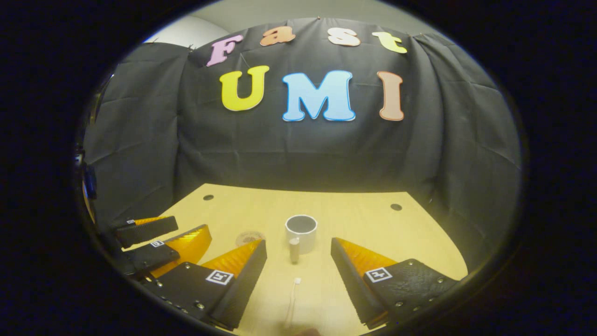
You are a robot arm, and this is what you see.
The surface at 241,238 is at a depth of 37 centimetres.
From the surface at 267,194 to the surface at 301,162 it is 26 centimetres.
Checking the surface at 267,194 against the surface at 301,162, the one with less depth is the surface at 267,194.
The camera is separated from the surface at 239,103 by 72 centimetres.
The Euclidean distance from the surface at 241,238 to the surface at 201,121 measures 86 centimetres.
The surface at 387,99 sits 56 centimetres from the camera.
